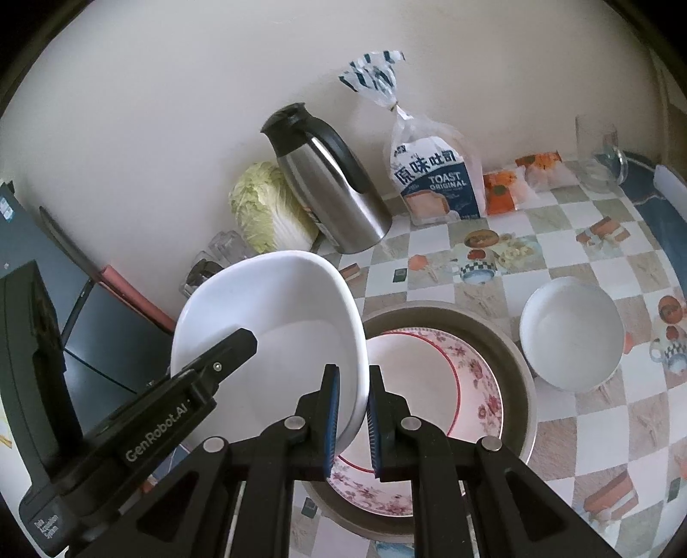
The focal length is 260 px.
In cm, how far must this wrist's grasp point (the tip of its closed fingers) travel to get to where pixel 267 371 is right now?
7.0

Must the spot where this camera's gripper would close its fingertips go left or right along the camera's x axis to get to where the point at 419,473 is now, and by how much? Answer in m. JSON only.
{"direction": "right", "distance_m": 0.017}

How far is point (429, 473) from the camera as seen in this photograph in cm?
5.5

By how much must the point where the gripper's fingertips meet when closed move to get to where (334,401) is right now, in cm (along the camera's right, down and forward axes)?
(-0.6, 0.0, -3.7)

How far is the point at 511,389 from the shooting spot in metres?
0.182

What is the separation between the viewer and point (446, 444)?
6.5 cm

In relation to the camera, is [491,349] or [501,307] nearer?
[491,349]

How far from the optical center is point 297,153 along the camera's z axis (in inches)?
13.62

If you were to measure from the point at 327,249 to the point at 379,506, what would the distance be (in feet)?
1.487

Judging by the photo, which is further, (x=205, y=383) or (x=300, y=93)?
(x=300, y=93)

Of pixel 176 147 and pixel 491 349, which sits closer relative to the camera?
pixel 491 349

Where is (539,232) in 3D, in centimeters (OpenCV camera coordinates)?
(27.2, -10.0, 29.5)

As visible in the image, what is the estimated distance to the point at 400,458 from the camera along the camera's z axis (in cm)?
6.6

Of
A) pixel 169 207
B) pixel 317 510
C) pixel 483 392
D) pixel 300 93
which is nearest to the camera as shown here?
pixel 483 392

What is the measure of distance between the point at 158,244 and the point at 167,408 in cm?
104.7

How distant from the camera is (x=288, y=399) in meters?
0.161

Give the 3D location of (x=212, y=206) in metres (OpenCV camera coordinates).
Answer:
(-0.386, -0.274, 0.645)

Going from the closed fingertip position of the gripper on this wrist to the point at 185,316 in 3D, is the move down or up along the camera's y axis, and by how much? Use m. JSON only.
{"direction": "up", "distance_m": 0.029}

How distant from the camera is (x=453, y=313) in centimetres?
24.6

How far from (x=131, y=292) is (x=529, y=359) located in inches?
67.99

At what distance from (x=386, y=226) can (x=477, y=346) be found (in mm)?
299

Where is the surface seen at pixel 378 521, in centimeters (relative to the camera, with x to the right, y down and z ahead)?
(2.6, 18.5, 16.4)

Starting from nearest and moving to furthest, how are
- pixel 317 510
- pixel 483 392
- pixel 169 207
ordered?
pixel 483 392 → pixel 317 510 → pixel 169 207

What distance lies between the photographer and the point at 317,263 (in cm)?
13.1

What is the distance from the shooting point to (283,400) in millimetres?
161

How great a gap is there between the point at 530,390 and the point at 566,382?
0.052 m

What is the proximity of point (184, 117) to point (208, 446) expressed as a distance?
691mm
